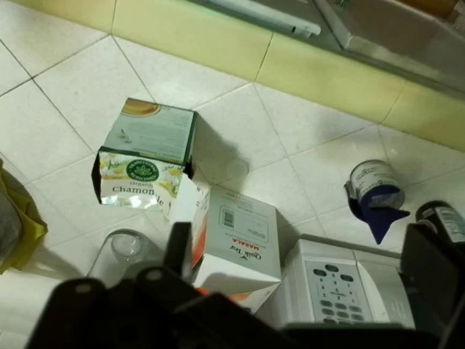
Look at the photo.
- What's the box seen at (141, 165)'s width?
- 3.3 in
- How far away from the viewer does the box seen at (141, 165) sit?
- 14.4 in or so.
